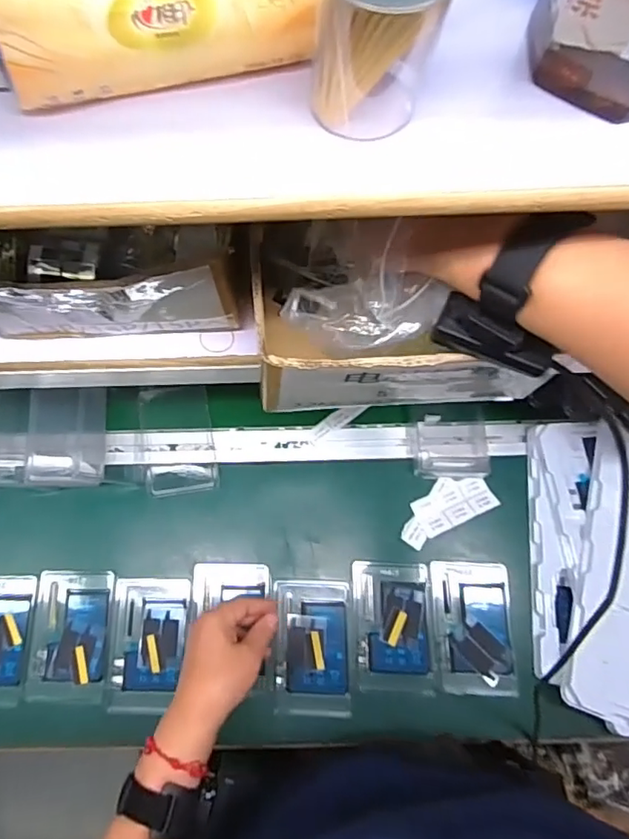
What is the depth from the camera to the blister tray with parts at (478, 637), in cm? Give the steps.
Edge pixels: (467, 562), (478, 695)
Physical size across the line of sight ≈ 14.8 cm
Apparent size = √((478 - 467)² + (695 - 562)²) = 133 px
Focal length ≈ 550 px
Distance = focal length · physical size / apparent size = 550 · 14.8 / 133 = 61.2 cm
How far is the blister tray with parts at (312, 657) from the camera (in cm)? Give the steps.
Edge pixels: (312, 580), (312, 716)
Physical size across the line of sight ≈ 14.9 cm
Apparent size = 716 - 580 = 136 px
Distance = focal length · physical size / apparent size = 550 · 14.9 / 136 = 60.3 cm
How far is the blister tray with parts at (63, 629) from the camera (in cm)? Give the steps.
Edge pixels: (75, 571), (63, 702)
Physical size across the line of sight ≈ 14.5 cm
Apparent size = √((75 - 63)² + (702 - 571)²) = 132 px
Distance = focal length · physical size / apparent size = 550 · 14.5 / 132 = 60.4 cm
